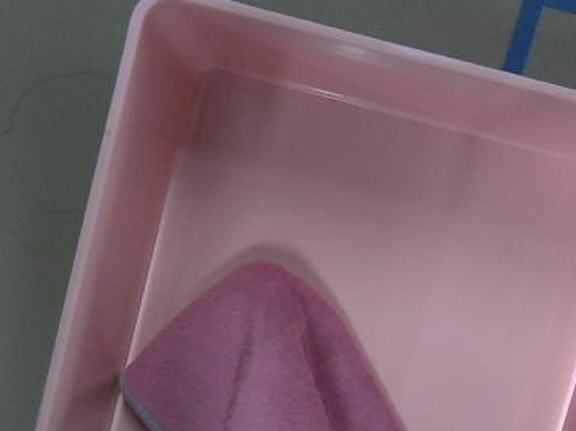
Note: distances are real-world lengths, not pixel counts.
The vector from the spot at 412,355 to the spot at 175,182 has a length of 0.15 m.
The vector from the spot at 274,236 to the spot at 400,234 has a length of 0.06 m.
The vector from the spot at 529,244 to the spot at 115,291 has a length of 0.20 m.
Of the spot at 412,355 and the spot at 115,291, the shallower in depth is the spot at 115,291.
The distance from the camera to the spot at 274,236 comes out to 0.36 m.
